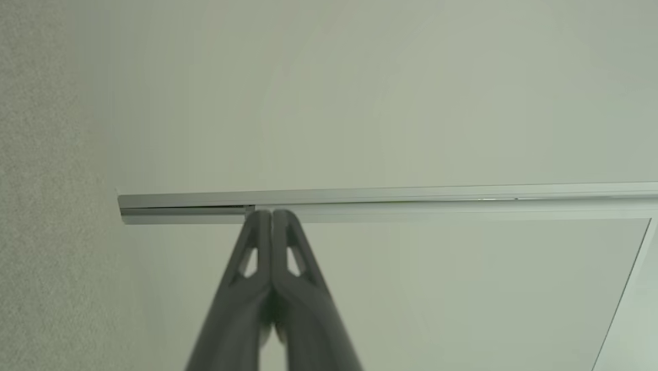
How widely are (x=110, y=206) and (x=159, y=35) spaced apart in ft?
1.172

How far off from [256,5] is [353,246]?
1.499 feet

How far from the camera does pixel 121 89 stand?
2.099 feet

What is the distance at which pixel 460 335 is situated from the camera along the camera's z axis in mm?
923

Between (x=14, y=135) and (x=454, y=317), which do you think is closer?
(x=14, y=135)

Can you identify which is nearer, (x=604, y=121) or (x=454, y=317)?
(x=604, y=121)

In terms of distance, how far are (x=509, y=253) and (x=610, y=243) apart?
7.85 inches

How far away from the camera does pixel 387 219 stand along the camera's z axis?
786mm

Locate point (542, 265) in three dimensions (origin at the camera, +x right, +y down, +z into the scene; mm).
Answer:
(419, 160, 866)

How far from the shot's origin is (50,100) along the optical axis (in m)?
0.273

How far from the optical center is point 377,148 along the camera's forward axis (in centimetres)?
73.2

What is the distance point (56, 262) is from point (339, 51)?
20.26 inches

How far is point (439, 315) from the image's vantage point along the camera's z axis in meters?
0.895

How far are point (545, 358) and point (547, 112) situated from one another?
0.574 m

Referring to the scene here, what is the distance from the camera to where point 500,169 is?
2.542 feet

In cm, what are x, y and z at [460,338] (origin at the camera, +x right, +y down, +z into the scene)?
(28.1, 33.1, 92.5)

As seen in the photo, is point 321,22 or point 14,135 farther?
point 321,22

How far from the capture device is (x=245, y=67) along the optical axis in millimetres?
651

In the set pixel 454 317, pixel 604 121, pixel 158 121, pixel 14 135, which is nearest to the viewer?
pixel 14 135

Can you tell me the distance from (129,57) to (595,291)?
998mm

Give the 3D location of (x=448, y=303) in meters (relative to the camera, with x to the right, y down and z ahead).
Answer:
(0.244, 0.245, 0.883)

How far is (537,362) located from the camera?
0.975m

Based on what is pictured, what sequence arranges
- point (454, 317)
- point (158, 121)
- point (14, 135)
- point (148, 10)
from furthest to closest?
point (454, 317) → point (158, 121) → point (148, 10) → point (14, 135)
